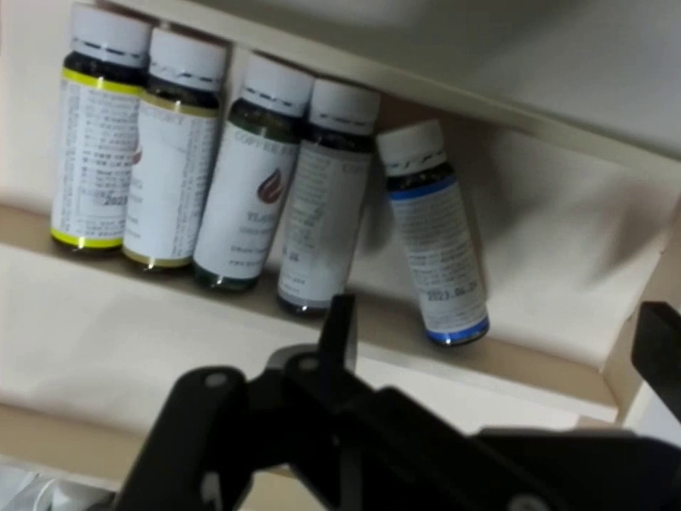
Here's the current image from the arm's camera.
range to the blue-banded bottle: 17 cm
range to the tray: 19 cm
the blue-banded bottle real-world length: 8 cm
